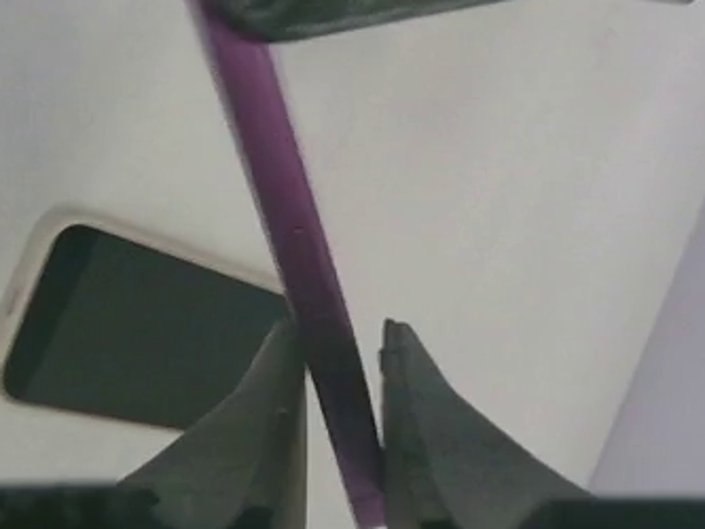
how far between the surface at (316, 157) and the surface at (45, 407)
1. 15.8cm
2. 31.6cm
1
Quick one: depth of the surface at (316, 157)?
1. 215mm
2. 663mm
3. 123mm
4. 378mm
4
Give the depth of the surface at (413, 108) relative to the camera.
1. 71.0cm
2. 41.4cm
2
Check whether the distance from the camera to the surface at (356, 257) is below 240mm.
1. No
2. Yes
1
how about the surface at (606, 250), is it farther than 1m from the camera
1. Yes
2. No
2
